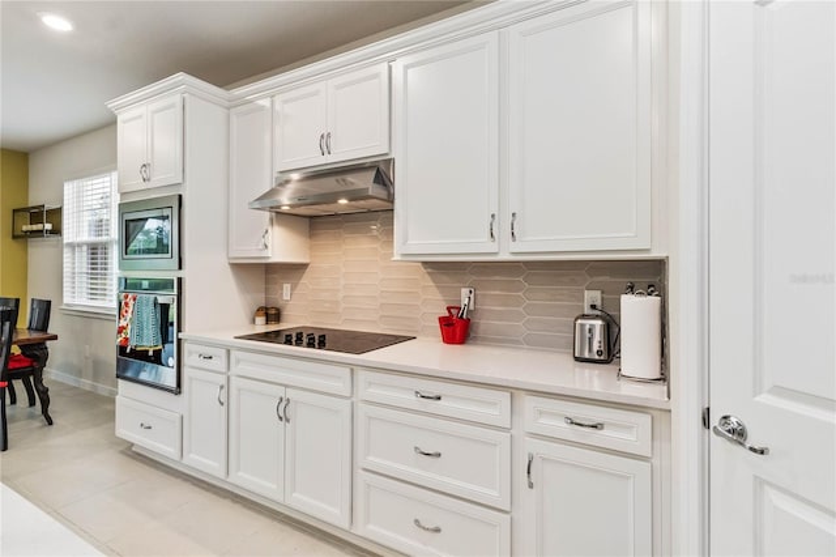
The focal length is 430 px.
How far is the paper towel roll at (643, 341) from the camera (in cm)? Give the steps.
Endpoints: (641, 293), (641, 380)
Physical span: about 31.2 cm
Span in pixels = 380 - 293 = 87 px
Distance = focal length * physical span / span in pixels = 430 * 31.2 / 87 = 154.2 cm
